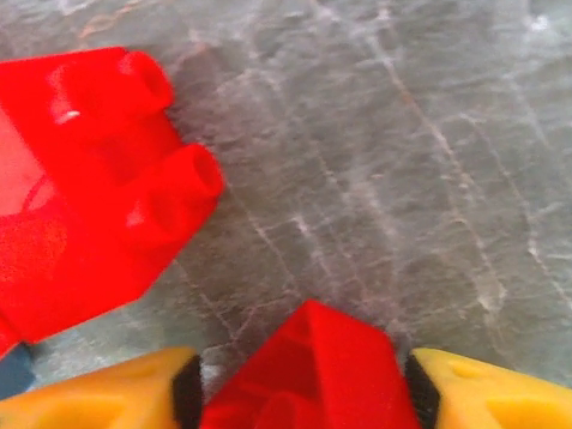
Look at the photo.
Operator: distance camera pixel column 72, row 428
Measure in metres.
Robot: From where the picture was taken, pixel column 72, row 428 is about 0.073 m away.
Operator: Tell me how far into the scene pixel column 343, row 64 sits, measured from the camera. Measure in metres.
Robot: The distance between the lens and pixel column 343, row 64 is 0.072 m.
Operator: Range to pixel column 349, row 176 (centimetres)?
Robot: Measured from the camera, pixel column 349, row 176 is 7.9 cm away.
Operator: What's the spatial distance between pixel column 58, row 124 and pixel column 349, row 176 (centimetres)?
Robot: The straight-line distance between pixel column 58, row 124 and pixel column 349, row 176 is 4.4 cm.
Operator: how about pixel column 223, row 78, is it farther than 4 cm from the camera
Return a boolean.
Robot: True
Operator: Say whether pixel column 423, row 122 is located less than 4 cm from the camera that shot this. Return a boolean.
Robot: False
